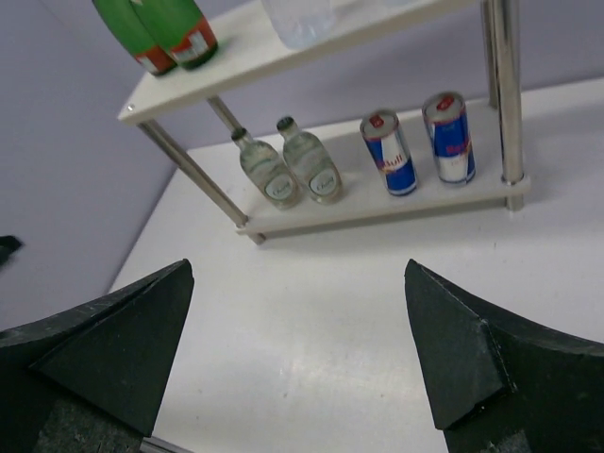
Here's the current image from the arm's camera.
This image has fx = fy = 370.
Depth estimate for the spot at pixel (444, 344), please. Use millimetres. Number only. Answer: 103
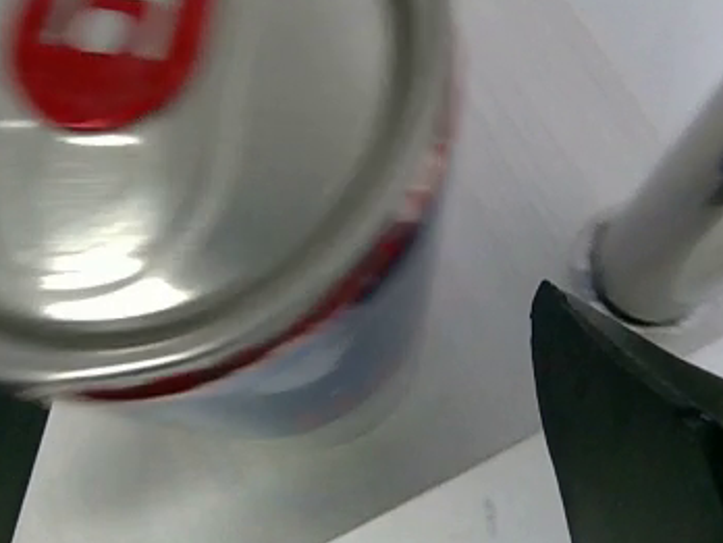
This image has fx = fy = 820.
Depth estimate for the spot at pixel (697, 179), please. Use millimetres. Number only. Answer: 127
